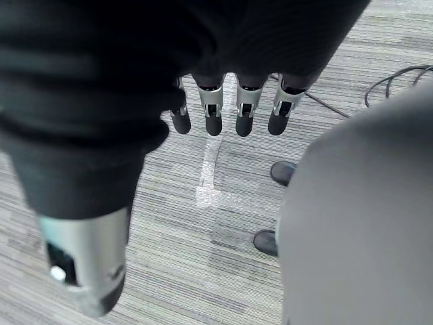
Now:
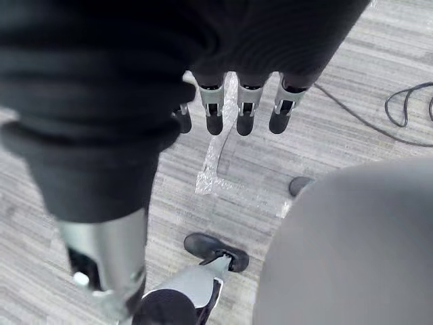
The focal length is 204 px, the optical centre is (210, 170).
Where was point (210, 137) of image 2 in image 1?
[204, 151]
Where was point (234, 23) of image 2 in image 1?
on the gripper
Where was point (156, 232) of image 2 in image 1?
[166, 248]
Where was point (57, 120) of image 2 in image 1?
on the gripper
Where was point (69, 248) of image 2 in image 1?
on the gripper
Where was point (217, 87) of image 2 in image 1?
on the gripper
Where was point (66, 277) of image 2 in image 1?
hidden
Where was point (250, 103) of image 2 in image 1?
on the gripper
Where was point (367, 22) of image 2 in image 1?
hidden
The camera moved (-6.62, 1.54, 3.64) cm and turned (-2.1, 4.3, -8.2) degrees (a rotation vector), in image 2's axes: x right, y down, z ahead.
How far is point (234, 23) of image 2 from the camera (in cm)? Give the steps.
Match in image 1: it moves with the camera, so can't triangulate
Estimated depth ≈ 6.1 cm
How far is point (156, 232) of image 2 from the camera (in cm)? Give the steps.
Match in image 1: (166, 248)
Lens distortion: small
Without the rotation = (166, 248) rotated by (2.1, -4.3, 8.2) degrees = (140, 233)
Shift in x = 140 - 156 = -16 px
Pixels from centre = 140 - 210 = -70 px
Depth = (focal length * move right - pixels from centre * move ahead) / shift = (204 * (-6.62) - (-70) * 3.64) / (-16) = (-1350.48 - (-254.8)) / (-16) = -1095.68 / (-16) = 68.5 cm
